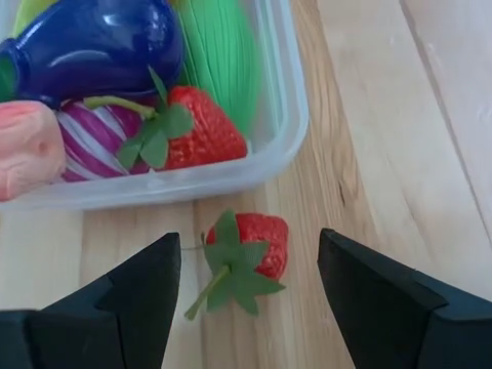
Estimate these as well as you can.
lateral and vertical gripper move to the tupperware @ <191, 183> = left: 1.8 cm, up: 2.2 cm
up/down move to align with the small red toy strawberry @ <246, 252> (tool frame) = down: 1.0 cm
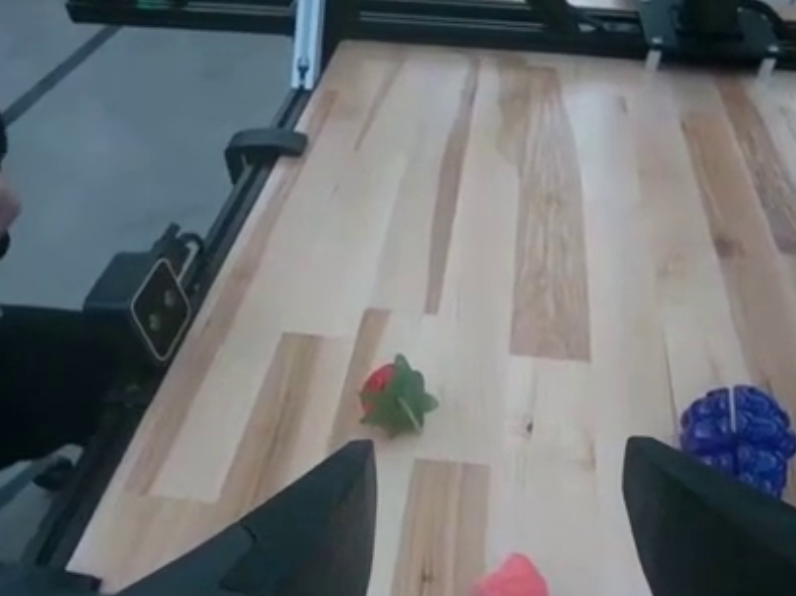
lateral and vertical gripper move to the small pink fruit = right: 1.6 cm, down: 11.7 cm
